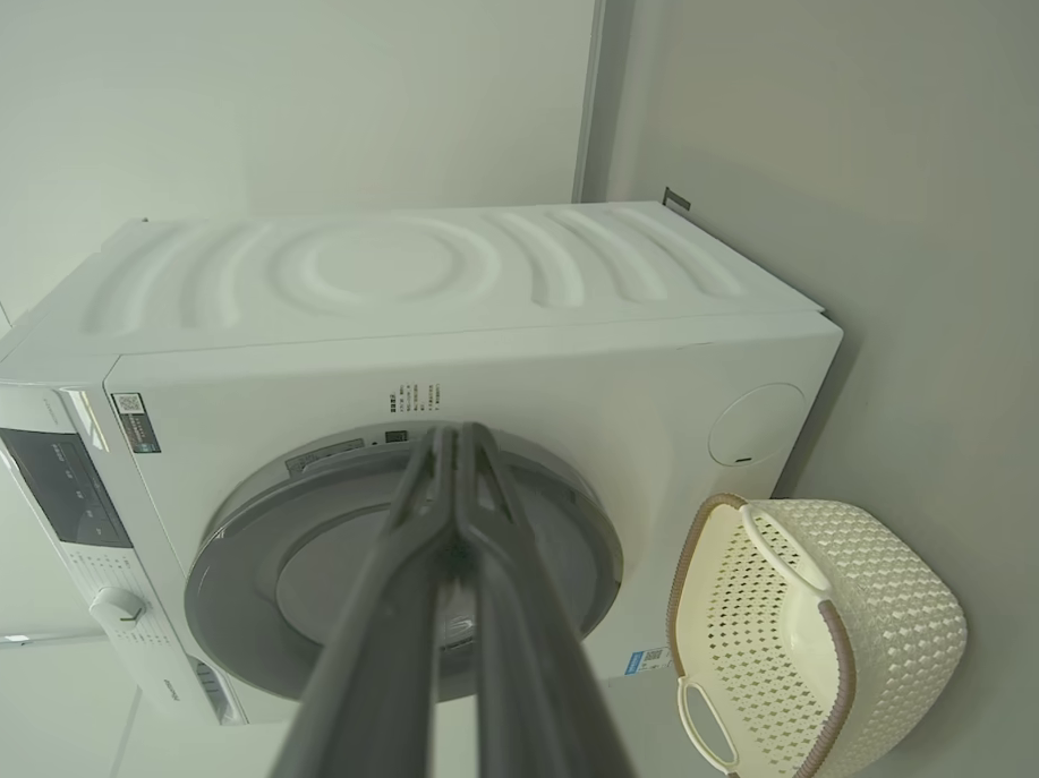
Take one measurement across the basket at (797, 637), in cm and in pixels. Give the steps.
True size: about 30.7 cm
Endpoints: (669, 637), (967, 637)
Size in pixels = 967 - 669 = 298 px
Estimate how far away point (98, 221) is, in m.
0.980
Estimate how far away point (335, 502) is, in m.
0.499
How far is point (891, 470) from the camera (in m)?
0.516
